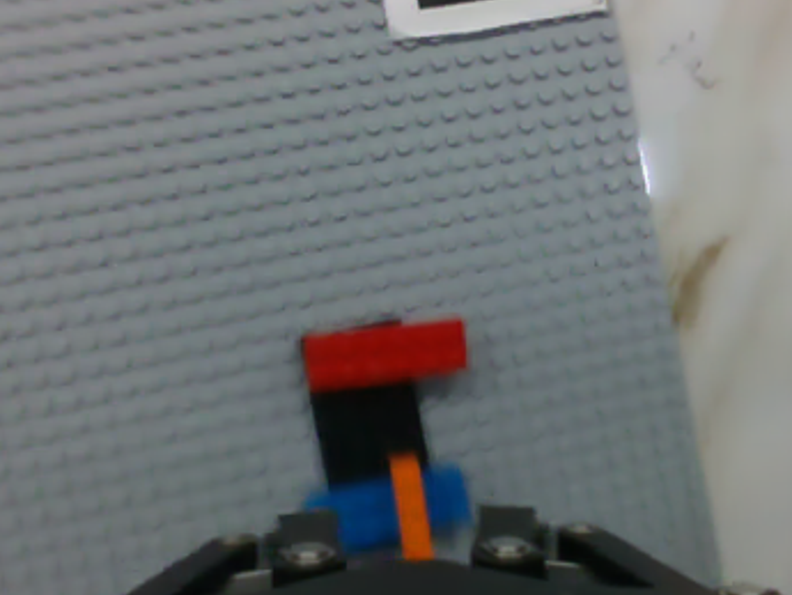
Q1. Let me know the length of the red block seen at <382, 354>. [cm] Round it.
A1. 5 cm

Q2. How far away from the viewer does the baseplate seen at <86, 159> sit, in cm? Round it.
A2. 31 cm

Q3. What would you say the width of the red block seen at <382, 354> is, in cm? Round it.
A3. 2 cm

